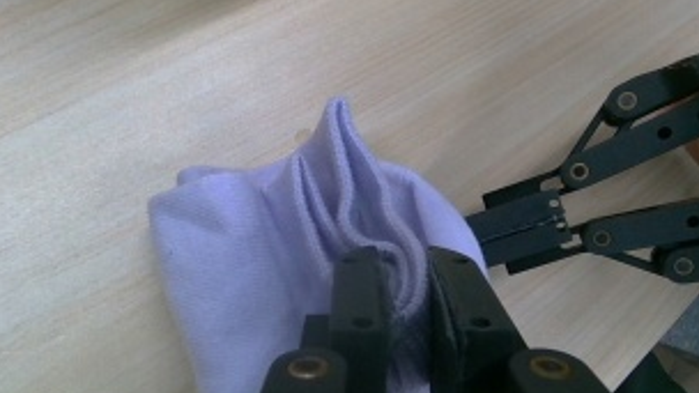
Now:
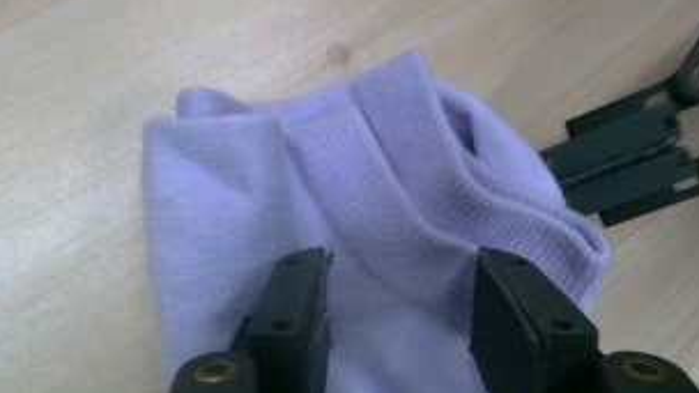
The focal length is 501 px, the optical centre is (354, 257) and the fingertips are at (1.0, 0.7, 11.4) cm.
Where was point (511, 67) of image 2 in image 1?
[445, 148]
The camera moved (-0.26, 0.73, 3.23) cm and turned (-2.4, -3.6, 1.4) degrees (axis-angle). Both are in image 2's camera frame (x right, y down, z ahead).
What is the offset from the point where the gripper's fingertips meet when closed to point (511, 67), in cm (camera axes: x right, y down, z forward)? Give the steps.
In image 1: (445, 148)
Lens distortion: small
With the camera's turn undone = (445, 148) rotated by (2.4, 3.6, -1.4) degrees = (476, 122)
Disparity in y = 122 - 67 = 55 px
Pixels from centre = 122 - 257 = -135 px
Depth = (focal length × move down - pixels from centre × move ahead) / disparity = (501 × 0.73 - (-135) × 3.23) / 55 = (365.73 - (-436.05)) / 55 = 801.78 / 55 = 14.6 cm
Right of the camera = (x - centre x) × depth / focal length = (511 - 354) × 14.6 / 501 = 4.6 cm
Down from the camera = (y - centre y) × depth / focal length = (67 - 257) × 14.6 / 501 = -5.5 cm
From the fingertips = (right, down, depth) - fingertips = (4.6, -5.5, 14.6) - (1.0, 0.7, 11.4) = (3.6, -6.2, 3.2) cm
Would closing now pinch that exact spot? no
